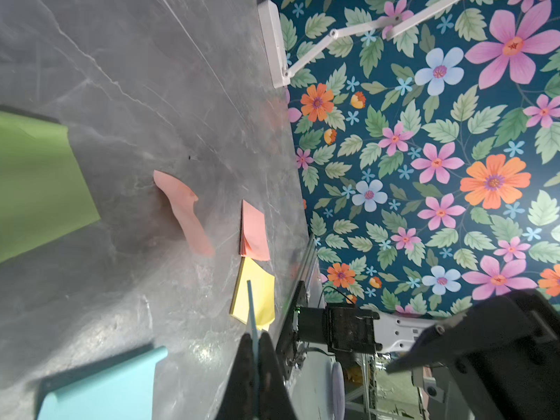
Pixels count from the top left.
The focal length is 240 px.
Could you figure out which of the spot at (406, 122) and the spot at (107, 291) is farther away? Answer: spot at (406, 122)
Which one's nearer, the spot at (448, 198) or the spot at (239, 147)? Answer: spot at (239, 147)
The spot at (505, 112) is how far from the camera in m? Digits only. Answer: 0.571
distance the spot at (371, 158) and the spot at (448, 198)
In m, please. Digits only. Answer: 0.220
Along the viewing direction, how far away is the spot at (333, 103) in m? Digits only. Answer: 0.650
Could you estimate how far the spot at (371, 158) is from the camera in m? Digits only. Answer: 0.675
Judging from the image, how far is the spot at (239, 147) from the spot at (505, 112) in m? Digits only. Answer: 0.615
